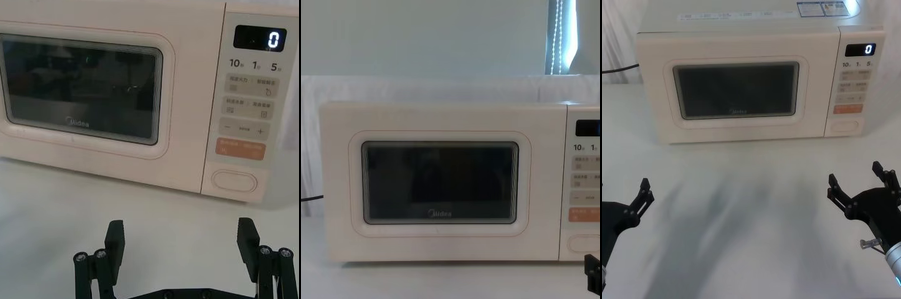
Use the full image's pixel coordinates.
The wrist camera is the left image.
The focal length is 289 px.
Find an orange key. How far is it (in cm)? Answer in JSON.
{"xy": [241, 150], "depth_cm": 35.1}
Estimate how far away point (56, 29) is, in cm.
34.2
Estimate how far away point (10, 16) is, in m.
0.346
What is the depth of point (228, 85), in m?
0.326
